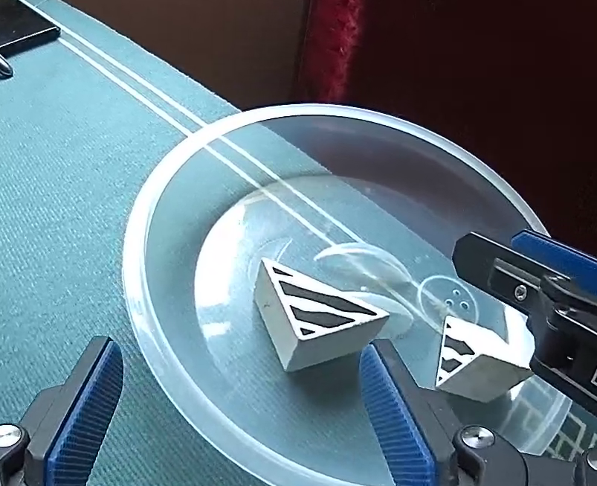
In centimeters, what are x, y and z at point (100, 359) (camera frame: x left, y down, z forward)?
(4.6, 2.8, 9.8)

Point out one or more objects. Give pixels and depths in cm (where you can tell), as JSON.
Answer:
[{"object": "clear plastic bowl", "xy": [163, 182]}, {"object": "black phone", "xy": [4, 22], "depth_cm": 32.8}]

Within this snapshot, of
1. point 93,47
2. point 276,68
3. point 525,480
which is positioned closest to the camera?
point 525,480

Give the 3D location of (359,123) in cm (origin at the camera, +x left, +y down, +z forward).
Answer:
(-3.9, -7.3, 27.8)

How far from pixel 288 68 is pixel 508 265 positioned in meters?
0.72

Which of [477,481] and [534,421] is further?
[534,421]

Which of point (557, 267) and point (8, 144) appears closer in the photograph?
point (557, 267)

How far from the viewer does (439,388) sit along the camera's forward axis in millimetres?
200

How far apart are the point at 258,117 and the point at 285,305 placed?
0.407 feet

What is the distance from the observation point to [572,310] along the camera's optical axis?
0.350ft

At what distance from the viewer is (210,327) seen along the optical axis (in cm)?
19.9

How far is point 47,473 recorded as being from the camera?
0.205 ft

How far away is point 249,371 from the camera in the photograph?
0.622 ft

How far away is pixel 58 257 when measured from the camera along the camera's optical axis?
7.95 inches

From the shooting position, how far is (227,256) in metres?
0.23

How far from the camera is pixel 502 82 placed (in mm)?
545

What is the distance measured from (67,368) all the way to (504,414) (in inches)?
7.98

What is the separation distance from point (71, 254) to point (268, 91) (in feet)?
2.22
